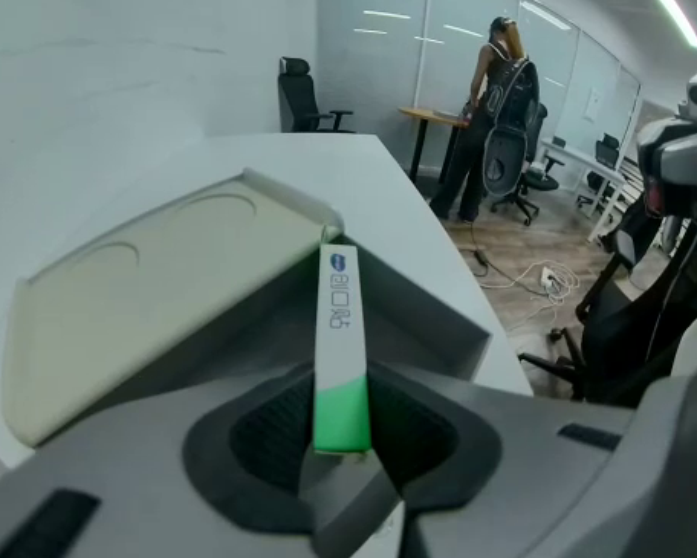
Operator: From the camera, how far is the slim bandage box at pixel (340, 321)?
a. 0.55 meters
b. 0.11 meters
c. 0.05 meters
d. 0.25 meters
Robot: b.
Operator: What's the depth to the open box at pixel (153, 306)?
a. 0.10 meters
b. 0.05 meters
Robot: a.
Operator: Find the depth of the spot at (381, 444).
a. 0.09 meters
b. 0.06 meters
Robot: a.
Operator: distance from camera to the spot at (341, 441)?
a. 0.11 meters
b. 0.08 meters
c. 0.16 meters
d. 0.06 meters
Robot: b.
